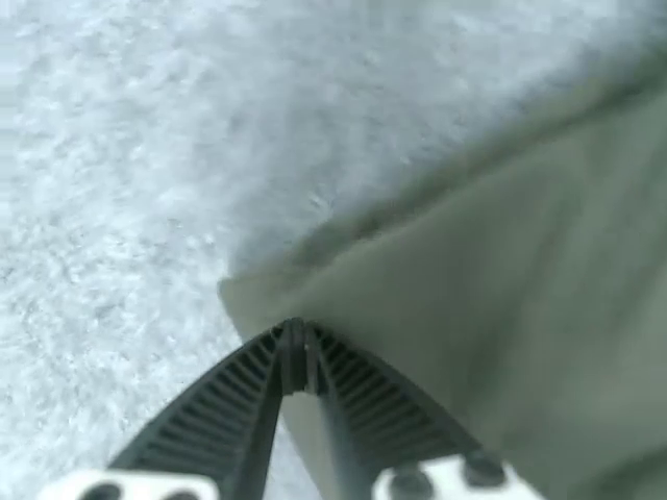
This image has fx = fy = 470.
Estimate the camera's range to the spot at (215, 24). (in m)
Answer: Looks like 0.146 meters.
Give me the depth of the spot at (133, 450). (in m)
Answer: It's 0.083 meters away.
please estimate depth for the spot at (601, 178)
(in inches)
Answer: Estimated at 5.2 inches.
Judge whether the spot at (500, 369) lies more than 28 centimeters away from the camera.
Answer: Nope
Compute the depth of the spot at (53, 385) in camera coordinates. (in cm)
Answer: Around 16.4 centimeters.
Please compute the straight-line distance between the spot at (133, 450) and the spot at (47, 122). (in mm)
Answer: 120 millimeters
